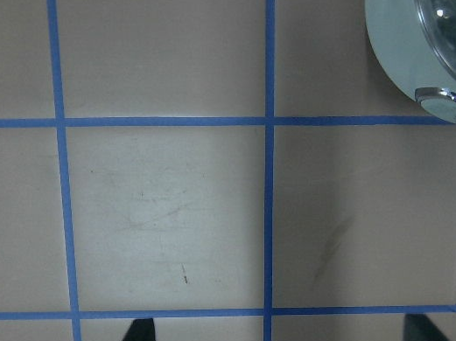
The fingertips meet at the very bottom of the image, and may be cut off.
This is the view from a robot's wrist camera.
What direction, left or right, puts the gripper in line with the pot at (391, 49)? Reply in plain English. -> I'd say right.
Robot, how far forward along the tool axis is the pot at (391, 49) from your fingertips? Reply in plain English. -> Close to 239 millimeters.
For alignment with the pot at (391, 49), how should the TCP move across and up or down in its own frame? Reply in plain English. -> You'd move 126 millimeters right and 157 millimeters up.
